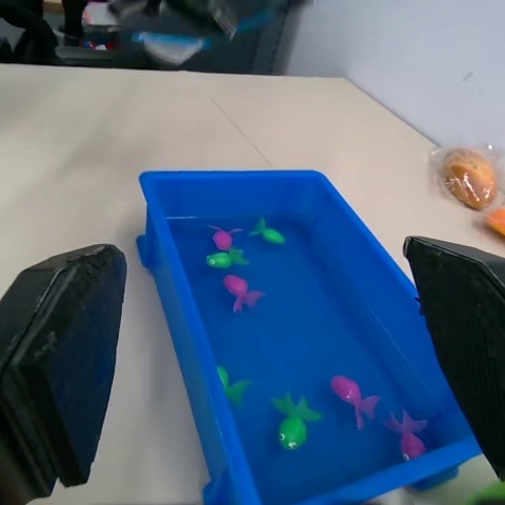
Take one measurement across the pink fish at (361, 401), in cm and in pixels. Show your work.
Real size ≈ 3.3 cm
Endpoints: (345, 377), (372, 418)
Size in the image = √((372 − 345)² + (418 − 377)²) = 49 px
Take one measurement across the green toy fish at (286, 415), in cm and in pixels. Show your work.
Real size ≈ 3.2 cm
Endpoints: (272, 400), (306, 435)
Size in the image = √((306 − 272)² + (435 − 400)²) = 49 px
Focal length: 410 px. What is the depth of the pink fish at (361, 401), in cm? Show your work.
Depth = focal length × real size ÷ size in the image = 410 × 3.3 ÷ 49 = 27.6 cm
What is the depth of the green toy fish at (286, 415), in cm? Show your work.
Depth = focal length × real size ÷ size in the image = 410 × 3.2 ÷ 49 = 26.8 cm
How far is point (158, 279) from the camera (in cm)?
33.7
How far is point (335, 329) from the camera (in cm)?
34.7
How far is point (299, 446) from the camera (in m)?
0.267
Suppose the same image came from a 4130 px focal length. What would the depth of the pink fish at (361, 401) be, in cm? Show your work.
Depth = focal length × real size ÷ size in the image = 4130 × 3.3 ÷ 49 = 278.1 cm
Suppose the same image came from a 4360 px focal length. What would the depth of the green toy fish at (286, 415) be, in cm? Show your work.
Depth = focal length × real size ÷ size in the image = 4360 × 3.2 ÷ 49 = 284.7 cm
